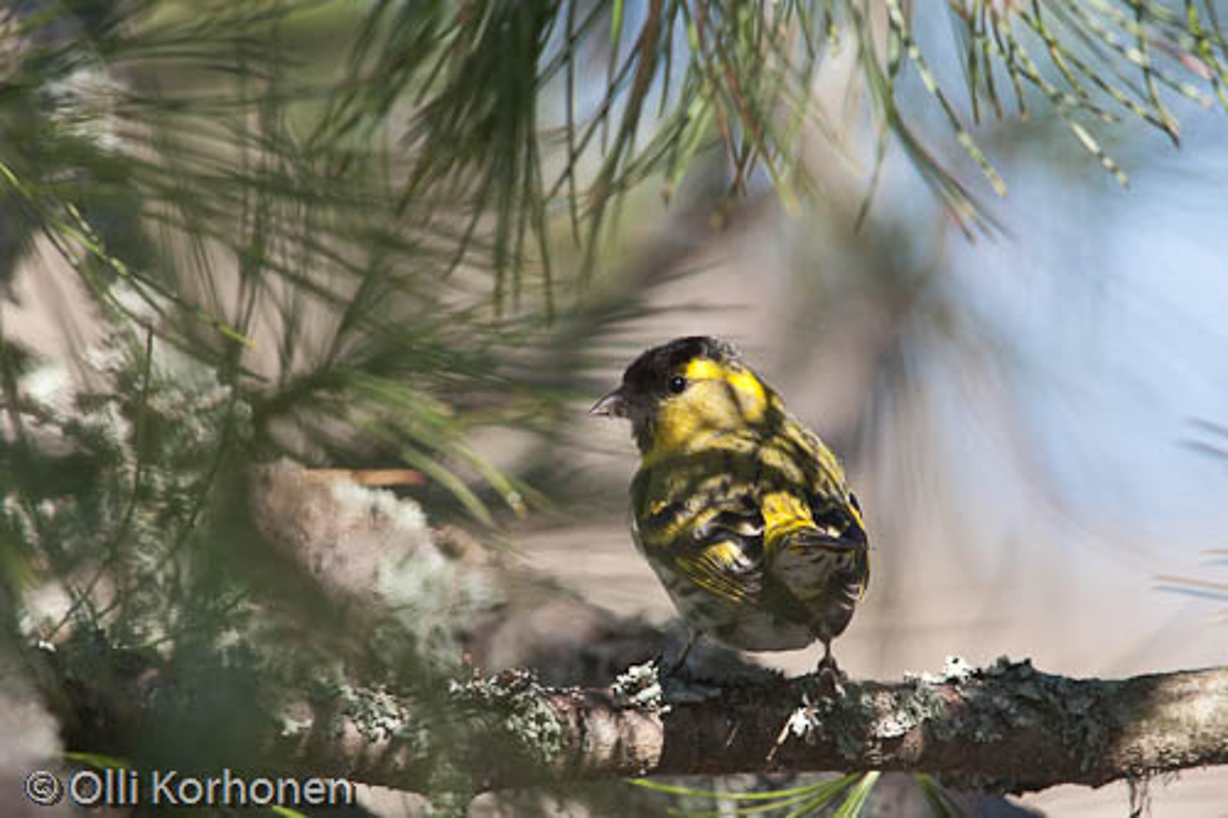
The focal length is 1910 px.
Jaw opening for the bird at column 740, row 504 (cm)?
4.3

Please tell me the depth of the bird at column 740, row 504 as seen from the camera. In cm, please.
38.4

